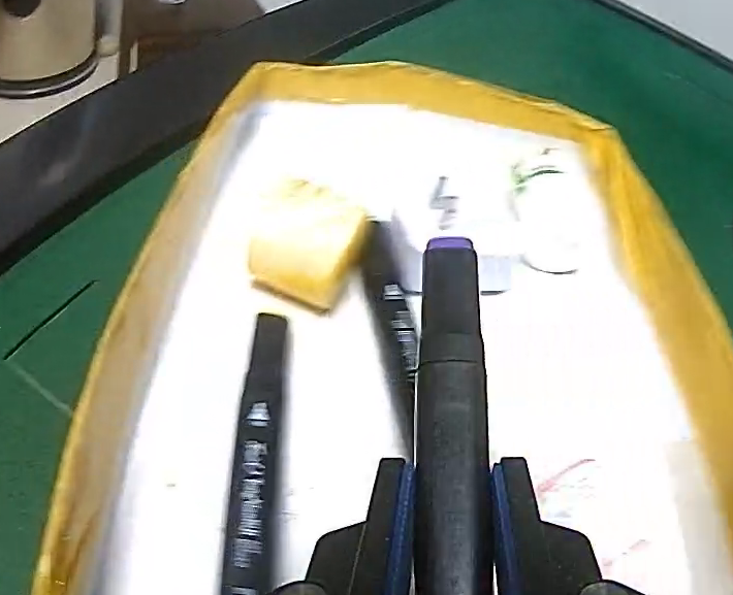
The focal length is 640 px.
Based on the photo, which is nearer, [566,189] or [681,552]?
[681,552]

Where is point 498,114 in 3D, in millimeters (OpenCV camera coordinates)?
(60, -86, 285)

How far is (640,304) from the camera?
0.240m

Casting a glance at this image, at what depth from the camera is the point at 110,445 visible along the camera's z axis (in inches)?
5.86

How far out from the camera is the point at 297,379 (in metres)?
0.195

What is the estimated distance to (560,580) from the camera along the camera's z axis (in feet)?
0.255

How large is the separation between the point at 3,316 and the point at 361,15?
32.3 centimetres

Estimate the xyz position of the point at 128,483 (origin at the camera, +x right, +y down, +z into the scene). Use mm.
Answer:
(-65, 49, 158)

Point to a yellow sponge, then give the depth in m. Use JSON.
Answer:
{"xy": [304, 246], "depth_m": 0.198}

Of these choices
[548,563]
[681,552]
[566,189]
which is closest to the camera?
[548,563]

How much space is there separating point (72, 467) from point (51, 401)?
6.2 centimetres

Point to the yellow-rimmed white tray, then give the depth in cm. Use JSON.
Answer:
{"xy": [698, 305], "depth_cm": 20.1}

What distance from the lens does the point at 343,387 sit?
19.7 centimetres

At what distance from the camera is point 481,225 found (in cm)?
23.1

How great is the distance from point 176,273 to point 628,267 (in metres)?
0.180

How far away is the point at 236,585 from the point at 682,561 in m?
0.134

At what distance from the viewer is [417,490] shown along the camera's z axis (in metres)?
0.109

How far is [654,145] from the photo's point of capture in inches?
15.32

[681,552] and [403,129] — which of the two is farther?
[403,129]
